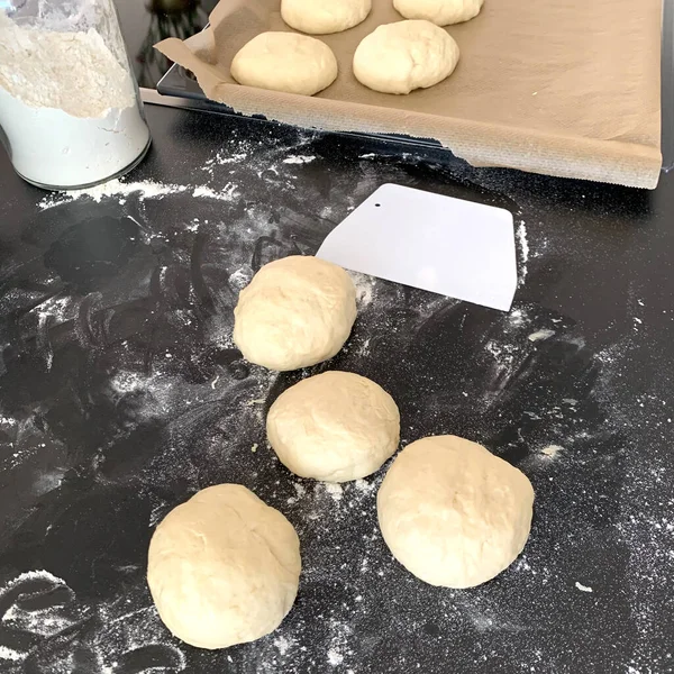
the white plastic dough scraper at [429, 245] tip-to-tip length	11.5 centimetres.
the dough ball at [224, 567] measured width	8.1 centimetres.
